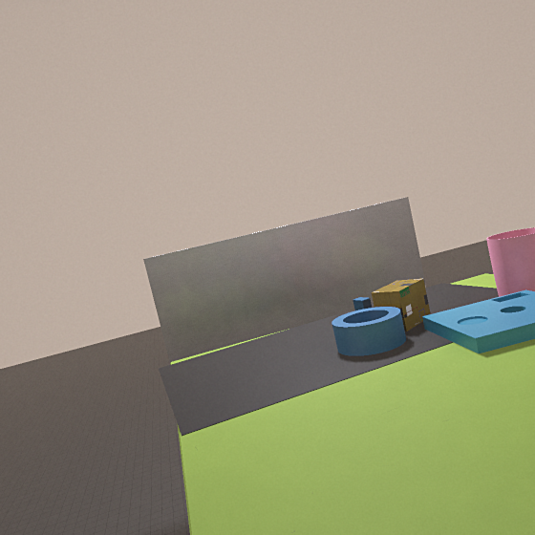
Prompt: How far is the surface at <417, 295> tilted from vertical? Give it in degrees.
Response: 0

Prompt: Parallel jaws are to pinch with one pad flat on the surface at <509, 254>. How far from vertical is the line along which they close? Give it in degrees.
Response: 89

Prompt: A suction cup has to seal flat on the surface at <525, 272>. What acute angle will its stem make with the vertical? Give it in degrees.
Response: 89

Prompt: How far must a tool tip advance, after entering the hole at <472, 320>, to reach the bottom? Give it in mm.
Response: 4

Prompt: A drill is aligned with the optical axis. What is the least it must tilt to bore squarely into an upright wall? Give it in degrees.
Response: 5

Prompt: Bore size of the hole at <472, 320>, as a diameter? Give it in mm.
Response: 44

